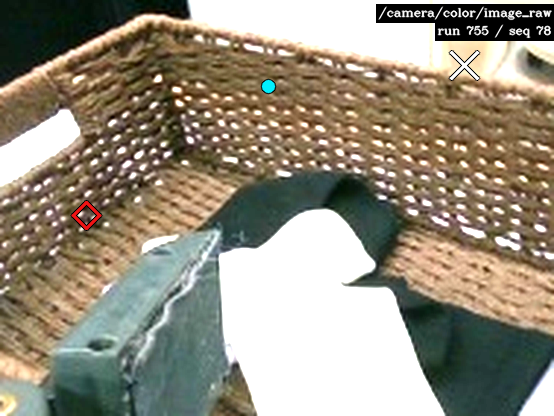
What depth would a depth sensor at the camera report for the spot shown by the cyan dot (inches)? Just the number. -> 17.4
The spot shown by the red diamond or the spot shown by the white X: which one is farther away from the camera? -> spot shown by the white X
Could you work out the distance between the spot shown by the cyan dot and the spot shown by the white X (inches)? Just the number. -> 54.8
